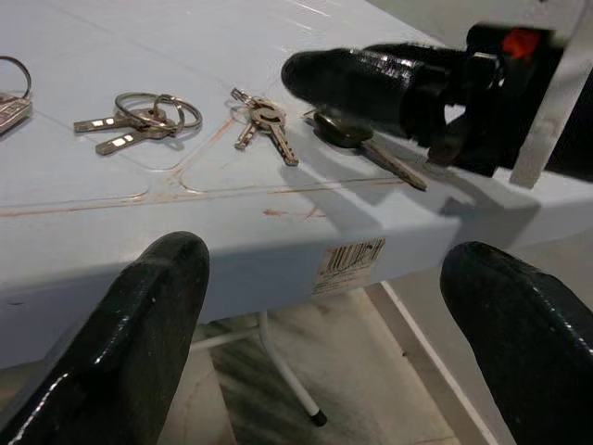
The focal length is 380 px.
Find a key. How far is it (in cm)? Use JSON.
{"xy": [124, 141], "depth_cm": 16.8}
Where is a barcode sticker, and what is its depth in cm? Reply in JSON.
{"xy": [346, 264], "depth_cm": 17.4}
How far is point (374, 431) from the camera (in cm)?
82.3
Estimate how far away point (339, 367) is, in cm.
89.7
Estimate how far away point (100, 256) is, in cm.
12.0
